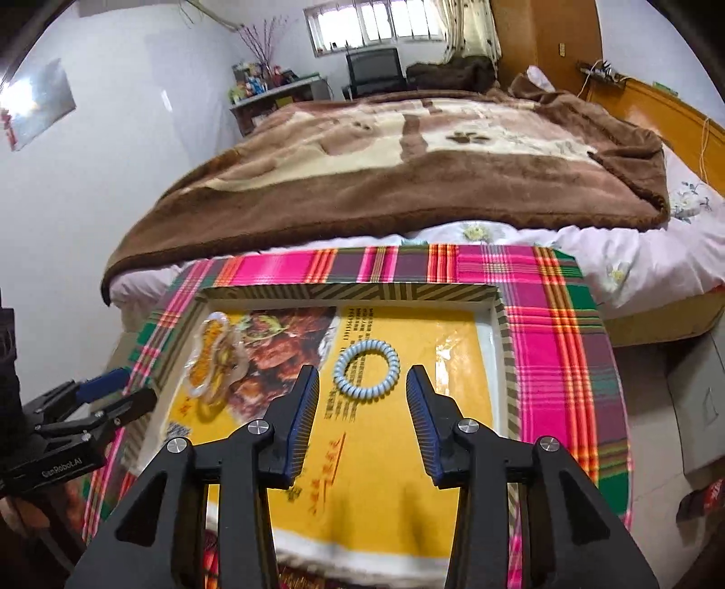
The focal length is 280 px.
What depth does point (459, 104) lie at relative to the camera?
3.424ft

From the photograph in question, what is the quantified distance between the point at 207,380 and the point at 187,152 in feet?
6.150

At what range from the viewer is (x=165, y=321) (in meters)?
0.332

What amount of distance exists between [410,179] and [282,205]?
271 mm

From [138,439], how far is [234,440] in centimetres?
24.4

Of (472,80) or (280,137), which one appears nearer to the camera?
(280,137)

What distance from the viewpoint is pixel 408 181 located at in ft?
1.742

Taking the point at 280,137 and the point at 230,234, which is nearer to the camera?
the point at 230,234

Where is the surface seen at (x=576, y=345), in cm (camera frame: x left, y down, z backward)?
(-20.0, 3.9, -20.0)

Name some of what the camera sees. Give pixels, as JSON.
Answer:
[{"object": "hair tie", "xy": [365, 369]}]

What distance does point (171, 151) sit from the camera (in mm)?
1247

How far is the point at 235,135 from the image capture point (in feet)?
5.979

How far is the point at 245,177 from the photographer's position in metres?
0.639

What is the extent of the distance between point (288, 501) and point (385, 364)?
138mm

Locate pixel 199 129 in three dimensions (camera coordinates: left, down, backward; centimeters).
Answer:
(113.2, -122.7, -143.2)

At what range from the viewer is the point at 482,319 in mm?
238

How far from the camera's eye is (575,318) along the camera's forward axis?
8.51 inches
